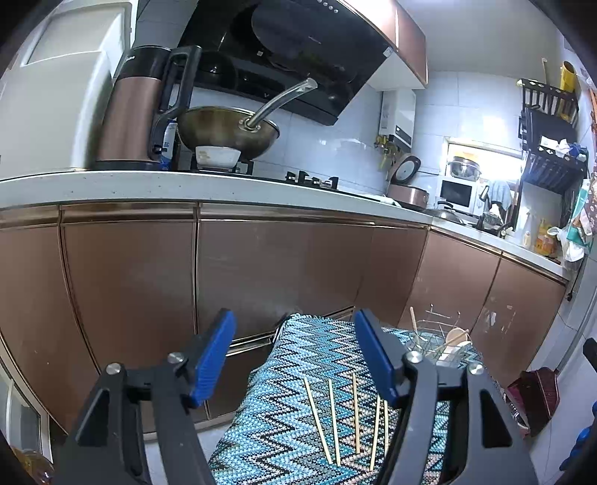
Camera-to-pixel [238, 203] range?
41.6 cm.

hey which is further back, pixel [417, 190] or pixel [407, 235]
Pixel [417, 190].

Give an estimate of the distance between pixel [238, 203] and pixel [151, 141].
21.1 cm.

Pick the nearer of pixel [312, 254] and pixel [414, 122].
Pixel [312, 254].

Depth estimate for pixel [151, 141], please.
31.9 cm.

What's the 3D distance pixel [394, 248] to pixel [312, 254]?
46.9 cm.

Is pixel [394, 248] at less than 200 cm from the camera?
Yep.

